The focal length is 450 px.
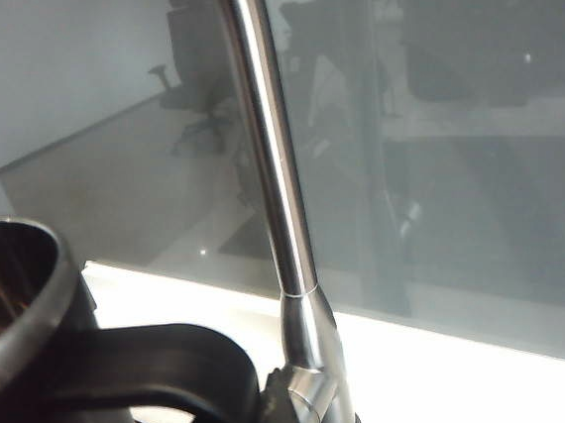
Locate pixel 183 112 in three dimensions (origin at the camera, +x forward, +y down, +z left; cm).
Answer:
(33.9, -7.4, 7.3)

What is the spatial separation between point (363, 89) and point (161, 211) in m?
0.22

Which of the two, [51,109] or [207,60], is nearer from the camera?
[207,60]

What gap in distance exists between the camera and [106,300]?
0.47 m

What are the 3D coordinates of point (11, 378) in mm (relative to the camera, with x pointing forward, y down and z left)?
(67, 24, 39)

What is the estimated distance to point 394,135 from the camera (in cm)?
28.4

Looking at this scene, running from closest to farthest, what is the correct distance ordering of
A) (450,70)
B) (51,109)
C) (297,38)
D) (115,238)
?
(450,70)
(297,38)
(51,109)
(115,238)

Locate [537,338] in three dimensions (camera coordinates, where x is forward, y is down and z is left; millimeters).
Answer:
(312, 89, -179)

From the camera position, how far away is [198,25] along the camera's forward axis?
296 millimetres

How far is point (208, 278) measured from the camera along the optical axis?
1.421 ft

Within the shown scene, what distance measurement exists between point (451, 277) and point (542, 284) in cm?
5.7

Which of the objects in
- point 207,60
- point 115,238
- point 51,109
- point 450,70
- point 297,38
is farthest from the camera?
point 115,238

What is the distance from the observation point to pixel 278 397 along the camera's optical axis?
0.08 metres

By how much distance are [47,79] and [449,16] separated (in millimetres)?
314

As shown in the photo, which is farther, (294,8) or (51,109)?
(51,109)

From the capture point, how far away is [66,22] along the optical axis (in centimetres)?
33.7

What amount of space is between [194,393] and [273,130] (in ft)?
0.59

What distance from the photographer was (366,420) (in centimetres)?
35.1

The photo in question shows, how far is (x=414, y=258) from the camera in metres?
0.33

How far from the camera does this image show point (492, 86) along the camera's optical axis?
0.800ft

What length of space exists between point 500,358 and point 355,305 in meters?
0.11

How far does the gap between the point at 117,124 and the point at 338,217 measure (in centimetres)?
19.5

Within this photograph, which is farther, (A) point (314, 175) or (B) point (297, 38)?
(A) point (314, 175)
